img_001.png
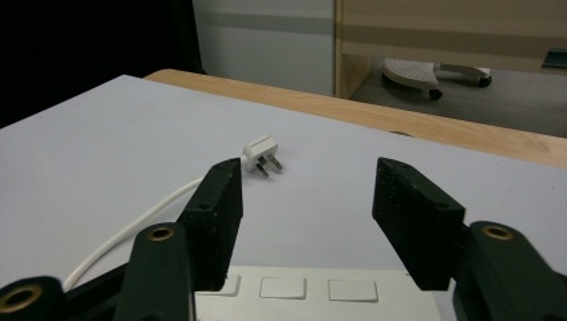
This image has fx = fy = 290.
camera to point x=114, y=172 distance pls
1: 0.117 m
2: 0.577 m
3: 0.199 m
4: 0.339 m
4
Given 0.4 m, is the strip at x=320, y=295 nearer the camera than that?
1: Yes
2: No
1
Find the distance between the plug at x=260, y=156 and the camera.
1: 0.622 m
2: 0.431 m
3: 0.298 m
3
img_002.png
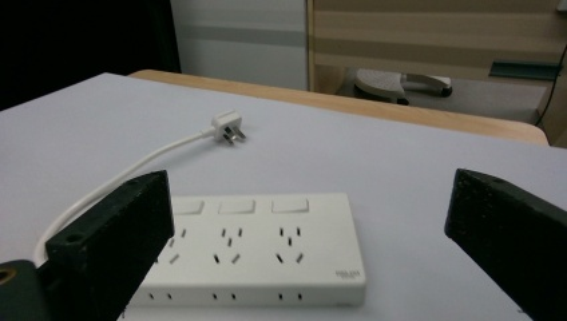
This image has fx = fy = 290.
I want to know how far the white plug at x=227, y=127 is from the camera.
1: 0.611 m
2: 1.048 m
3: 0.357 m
3
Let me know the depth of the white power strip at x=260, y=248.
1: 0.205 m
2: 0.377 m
1
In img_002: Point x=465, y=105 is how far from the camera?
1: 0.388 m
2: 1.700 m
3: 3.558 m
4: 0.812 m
2
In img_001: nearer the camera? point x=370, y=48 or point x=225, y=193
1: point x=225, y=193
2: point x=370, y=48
1
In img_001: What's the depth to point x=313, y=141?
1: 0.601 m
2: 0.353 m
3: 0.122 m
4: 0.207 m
2
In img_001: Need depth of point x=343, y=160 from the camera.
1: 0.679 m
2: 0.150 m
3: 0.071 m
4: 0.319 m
4
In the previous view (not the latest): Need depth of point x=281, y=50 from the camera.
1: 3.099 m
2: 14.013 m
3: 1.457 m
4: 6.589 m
3
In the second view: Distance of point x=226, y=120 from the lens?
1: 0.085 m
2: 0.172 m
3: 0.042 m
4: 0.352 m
4
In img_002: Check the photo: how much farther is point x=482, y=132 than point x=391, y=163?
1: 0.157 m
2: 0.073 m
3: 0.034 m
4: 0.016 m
2
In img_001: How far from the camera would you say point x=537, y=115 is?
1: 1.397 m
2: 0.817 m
1
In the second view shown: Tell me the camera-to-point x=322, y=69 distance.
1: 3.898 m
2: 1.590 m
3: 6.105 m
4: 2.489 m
2
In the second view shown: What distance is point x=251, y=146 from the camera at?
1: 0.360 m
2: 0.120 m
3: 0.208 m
1
